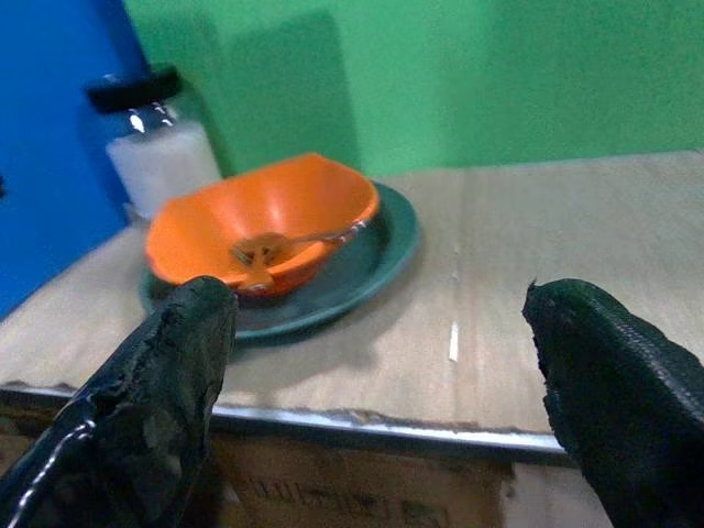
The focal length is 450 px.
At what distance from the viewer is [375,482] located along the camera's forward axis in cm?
43.8

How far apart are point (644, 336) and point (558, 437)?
0.028 metres

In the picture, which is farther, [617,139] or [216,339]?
[617,139]

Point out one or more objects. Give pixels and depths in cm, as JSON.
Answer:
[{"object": "frosted jar", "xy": [166, 158], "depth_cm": 47.3}, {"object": "dark green plate", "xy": [380, 248], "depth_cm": 36.2}]

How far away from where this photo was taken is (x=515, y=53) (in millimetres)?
414

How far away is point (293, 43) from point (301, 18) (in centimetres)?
2.6

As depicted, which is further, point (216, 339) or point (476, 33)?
point (476, 33)

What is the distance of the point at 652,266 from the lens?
29.4 cm

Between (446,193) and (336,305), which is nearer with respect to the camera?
(336,305)

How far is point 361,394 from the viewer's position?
0.803 ft

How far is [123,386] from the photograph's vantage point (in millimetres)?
62

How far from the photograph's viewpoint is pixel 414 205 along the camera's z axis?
0.429 m

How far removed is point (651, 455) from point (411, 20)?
436 mm

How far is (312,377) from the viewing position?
26.2 cm

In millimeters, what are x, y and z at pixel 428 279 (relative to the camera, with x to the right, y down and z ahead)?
(52, 13, 321)

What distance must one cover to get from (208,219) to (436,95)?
0.841 feet

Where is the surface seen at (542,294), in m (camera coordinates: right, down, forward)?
(0.039, 0.007, 0.092)

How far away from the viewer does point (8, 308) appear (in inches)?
16.26
